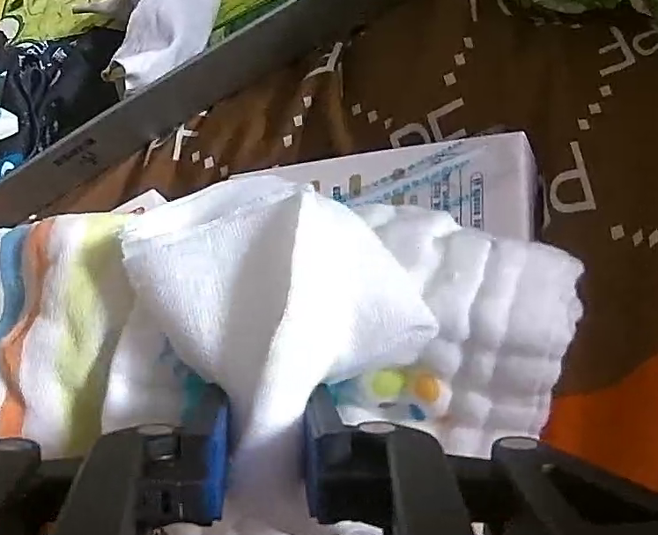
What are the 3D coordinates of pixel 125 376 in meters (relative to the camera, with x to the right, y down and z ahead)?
(-0.050, 0.027, 0.155)

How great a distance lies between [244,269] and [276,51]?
0.527ft

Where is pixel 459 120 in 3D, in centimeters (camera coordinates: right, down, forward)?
(4.8, -5.2, 22.9)

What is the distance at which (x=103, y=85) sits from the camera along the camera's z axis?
12.27 inches

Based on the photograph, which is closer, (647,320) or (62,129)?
(647,320)

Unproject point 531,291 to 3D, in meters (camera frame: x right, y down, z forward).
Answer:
(0.044, 0.005, 0.139)

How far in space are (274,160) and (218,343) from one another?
0.138 metres

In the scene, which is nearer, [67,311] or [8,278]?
[67,311]

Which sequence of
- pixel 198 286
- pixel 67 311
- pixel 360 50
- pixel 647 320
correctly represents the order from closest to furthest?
pixel 198 286 → pixel 647 320 → pixel 67 311 → pixel 360 50

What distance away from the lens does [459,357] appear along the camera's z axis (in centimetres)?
14.2

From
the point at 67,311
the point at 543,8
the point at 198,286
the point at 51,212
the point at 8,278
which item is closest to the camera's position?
the point at 198,286

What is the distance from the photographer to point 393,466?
8.6 cm

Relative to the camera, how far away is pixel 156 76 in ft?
0.882

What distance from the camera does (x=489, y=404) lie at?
0.140 meters

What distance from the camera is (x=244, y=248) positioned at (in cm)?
13.8

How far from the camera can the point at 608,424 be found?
0.159 meters

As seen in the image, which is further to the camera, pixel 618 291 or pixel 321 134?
pixel 321 134

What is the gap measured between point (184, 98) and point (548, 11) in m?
0.158

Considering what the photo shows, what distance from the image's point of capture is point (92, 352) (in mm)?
183

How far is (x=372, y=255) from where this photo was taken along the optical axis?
5.40 inches

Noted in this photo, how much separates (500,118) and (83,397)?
166 millimetres

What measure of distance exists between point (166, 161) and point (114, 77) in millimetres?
48

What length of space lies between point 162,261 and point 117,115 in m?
0.150
